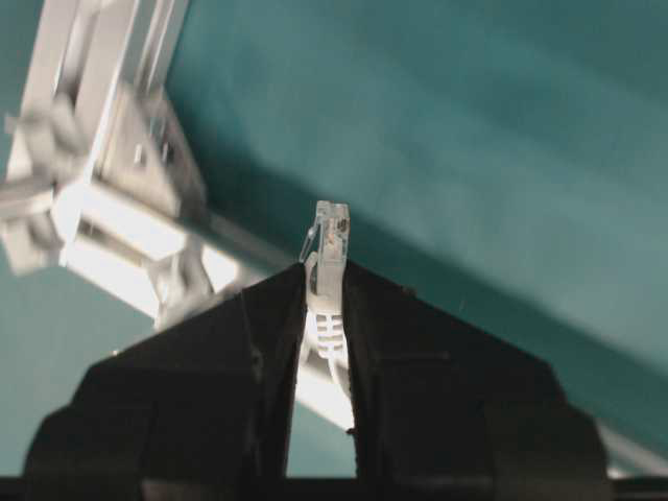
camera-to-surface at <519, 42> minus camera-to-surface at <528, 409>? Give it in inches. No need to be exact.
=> 5 inches
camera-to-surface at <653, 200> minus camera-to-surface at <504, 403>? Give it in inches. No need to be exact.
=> 4 inches
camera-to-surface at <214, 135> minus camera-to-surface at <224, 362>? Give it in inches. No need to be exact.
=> 6 inches
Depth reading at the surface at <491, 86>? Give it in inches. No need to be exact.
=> 8 inches
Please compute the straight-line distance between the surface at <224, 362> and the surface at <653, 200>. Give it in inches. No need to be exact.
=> 6 inches
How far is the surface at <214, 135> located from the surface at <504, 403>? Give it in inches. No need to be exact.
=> 7 inches
